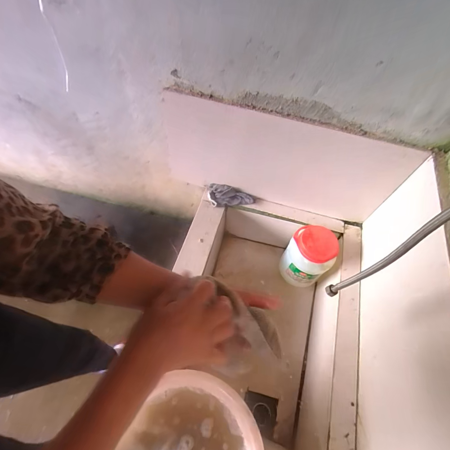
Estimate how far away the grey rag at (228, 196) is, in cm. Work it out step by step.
Edge pixels: (207, 197), (254, 197)
Actual size ≈ 18.7 cm
Apparent size = 254 - 207 = 47 px
Focal length ≈ 260 px
Depth = focal length · actual size / apparent size = 260 · 18.7 / 47 = 103.4 cm
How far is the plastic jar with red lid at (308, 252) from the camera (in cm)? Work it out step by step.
Edge pixels: (325, 227), (294, 286)
Actual size ≈ 25.5 cm
Apparent size = √((325 - 294)² + (286 - 227)²) = 67 px
Depth = focal length · actual size / apparent size = 260 · 25.5 / 67 = 99.0 cm
